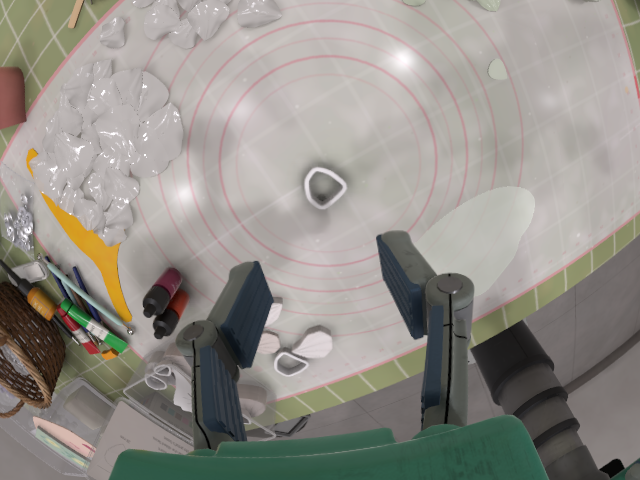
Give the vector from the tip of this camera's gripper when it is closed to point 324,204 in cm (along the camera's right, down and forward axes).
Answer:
(0.2, -4.3, 9.9)

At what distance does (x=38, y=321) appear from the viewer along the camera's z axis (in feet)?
0.880

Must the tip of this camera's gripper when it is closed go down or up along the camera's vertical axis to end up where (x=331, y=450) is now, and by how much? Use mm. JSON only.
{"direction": "down", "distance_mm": 16}

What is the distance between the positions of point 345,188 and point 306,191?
28 mm

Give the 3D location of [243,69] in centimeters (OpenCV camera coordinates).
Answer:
(-5.3, -11.7, 18.9)

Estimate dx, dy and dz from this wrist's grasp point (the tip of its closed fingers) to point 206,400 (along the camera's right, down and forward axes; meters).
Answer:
(-0.030, 0.023, -0.057)

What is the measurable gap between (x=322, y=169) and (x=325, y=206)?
0.090 ft

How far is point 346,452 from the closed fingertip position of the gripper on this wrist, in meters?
0.089

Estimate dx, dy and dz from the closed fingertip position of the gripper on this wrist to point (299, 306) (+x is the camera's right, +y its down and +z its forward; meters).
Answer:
(-0.019, 0.043, 0.151)

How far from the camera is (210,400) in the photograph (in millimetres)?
68

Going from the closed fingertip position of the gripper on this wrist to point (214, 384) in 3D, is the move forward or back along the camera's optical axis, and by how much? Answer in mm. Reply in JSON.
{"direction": "back", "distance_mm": 51}

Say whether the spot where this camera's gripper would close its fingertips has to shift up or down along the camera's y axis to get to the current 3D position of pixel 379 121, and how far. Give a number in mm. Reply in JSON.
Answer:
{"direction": "up", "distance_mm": 100}

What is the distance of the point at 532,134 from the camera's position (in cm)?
20.5

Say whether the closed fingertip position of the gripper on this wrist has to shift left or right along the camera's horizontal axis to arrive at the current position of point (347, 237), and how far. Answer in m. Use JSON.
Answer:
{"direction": "right", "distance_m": 0.021}

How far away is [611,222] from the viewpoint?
0.239 metres

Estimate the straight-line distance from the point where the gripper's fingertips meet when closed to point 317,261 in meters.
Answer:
0.130

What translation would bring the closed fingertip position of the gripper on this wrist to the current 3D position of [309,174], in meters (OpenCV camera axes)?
(-0.008, -0.063, 0.088)

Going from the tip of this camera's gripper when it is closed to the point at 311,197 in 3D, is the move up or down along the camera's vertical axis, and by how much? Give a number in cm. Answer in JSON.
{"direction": "up", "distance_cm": 4.8}

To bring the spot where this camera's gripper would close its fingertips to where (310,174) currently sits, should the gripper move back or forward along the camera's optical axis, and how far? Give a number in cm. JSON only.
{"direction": "forward", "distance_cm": 8.8}

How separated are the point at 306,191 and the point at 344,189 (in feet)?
0.088
